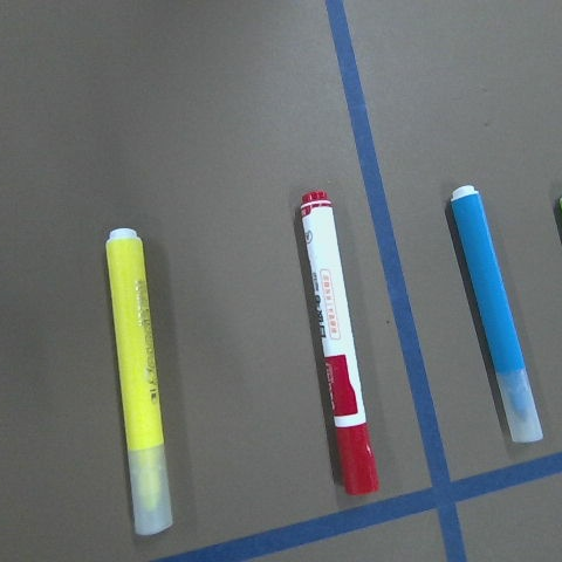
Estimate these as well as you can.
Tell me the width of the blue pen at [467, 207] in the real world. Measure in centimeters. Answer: I'd say 1.5 cm.
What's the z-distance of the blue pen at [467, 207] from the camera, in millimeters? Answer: The camera is 283 mm from the blue pen at [467, 207].
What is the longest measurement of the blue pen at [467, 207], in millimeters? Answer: It comes to about 134 mm.
